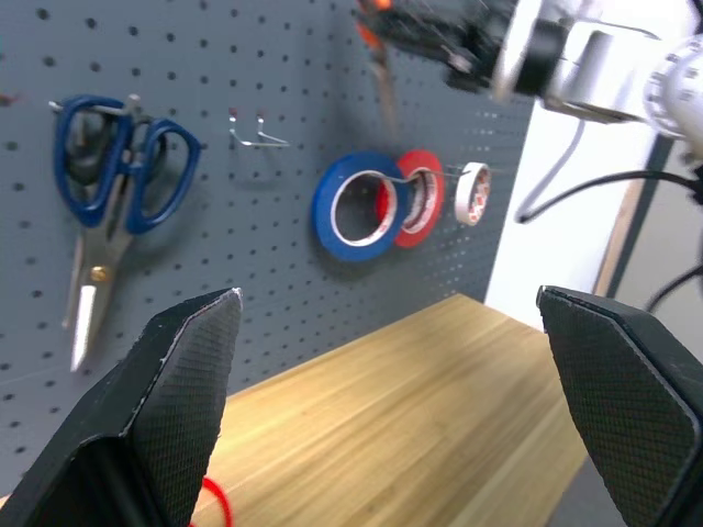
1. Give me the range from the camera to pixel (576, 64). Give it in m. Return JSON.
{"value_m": 0.268}
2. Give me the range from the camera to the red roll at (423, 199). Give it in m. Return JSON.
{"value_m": 0.551}
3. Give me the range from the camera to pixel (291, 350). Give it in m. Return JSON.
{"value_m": 0.522}
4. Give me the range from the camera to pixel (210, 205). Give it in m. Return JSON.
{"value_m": 0.363}
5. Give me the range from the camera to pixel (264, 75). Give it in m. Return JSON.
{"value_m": 0.357}
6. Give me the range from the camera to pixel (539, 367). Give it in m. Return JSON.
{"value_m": 0.574}
